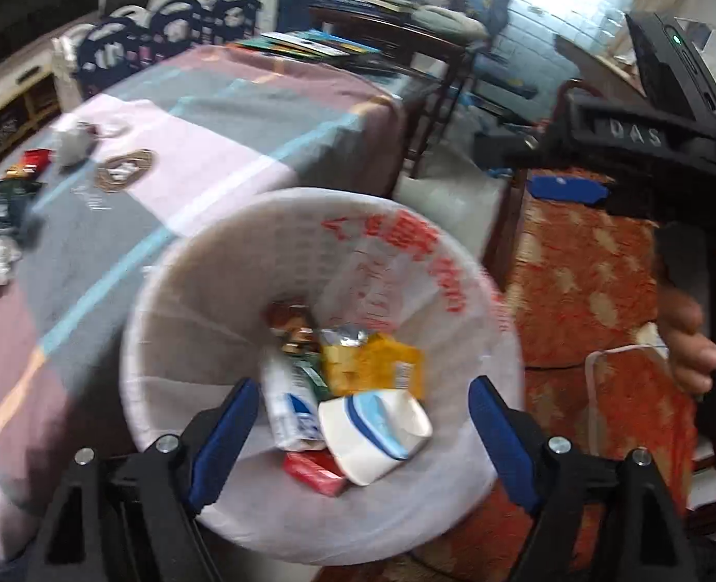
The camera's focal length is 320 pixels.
| more remote of the point at [545, 150] and the point at [322, 428] | The point at [322, 428] |
| less depth (the point at [251, 171] vs the point at [173, 272]) | The point at [173, 272] |
| the point at [300, 544] observed depth | 0.137 metres |
| distance from the point at [322, 428] to the point at [519, 220] | 0.472 metres |
| 3D dist the point at [251, 171] to the point at [300, 544] | 0.311 metres |
| the point at [150, 342] range from camera | 0.185 metres |
| estimated depth of the point at [519, 220] | 0.508 metres |
| the point at [545, 150] distance from the point at [173, 272] | 0.240 metres |
